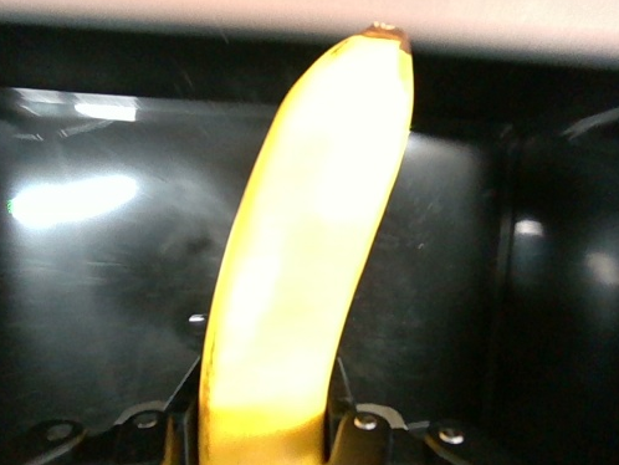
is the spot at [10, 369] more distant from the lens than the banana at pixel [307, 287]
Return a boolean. true
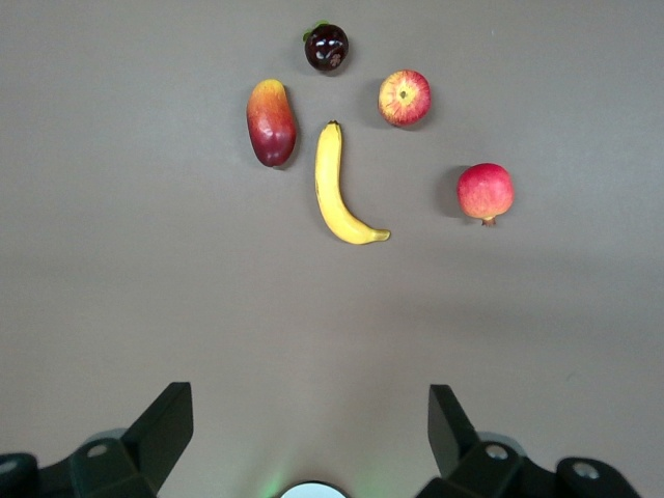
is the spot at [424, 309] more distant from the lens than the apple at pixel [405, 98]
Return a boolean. true
